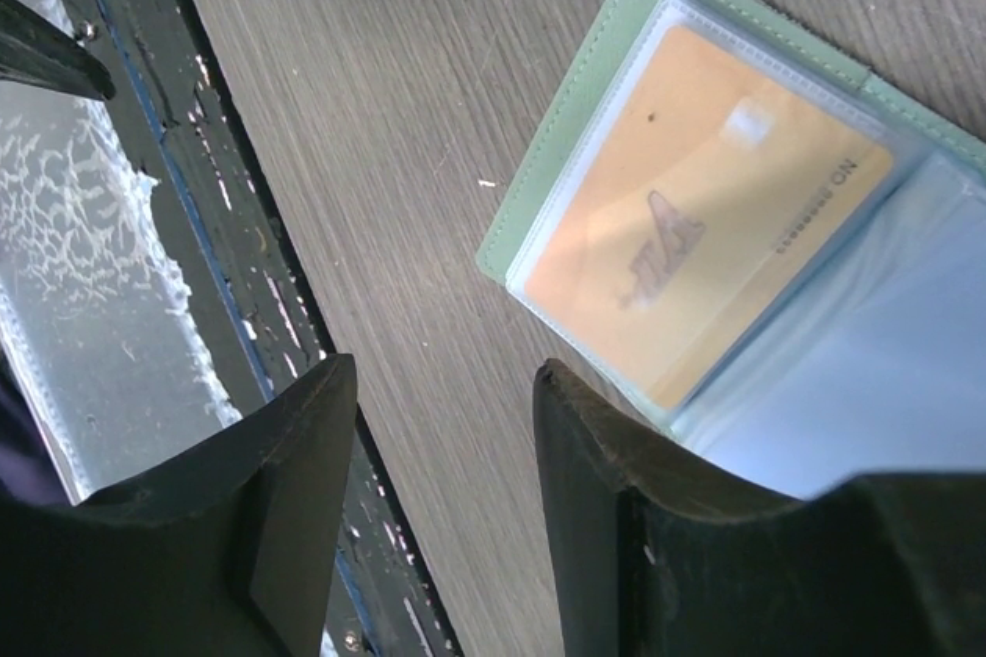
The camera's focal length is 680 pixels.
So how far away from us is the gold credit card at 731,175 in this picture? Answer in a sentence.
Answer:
The gold credit card at 731,175 is at a depth of 15.0 cm.
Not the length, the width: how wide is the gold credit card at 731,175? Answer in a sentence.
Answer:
Width-wise, the gold credit card at 731,175 comes in at 5.3 cm.
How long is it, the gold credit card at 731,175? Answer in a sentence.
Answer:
Lengthwise, the gold credit card at 731,175 comes in at around 8.4 cm.
